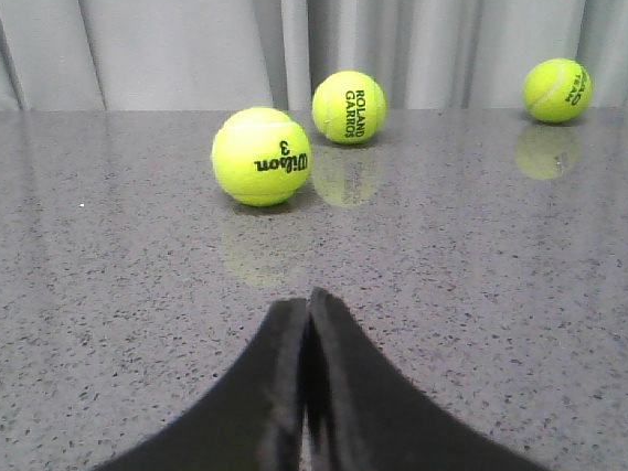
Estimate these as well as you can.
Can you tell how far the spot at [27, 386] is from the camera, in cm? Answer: 22.3 centimetres
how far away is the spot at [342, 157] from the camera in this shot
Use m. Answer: 0.481 metres
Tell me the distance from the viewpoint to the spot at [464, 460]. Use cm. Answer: 6.4 centimetres
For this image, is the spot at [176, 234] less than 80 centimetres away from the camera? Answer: yes
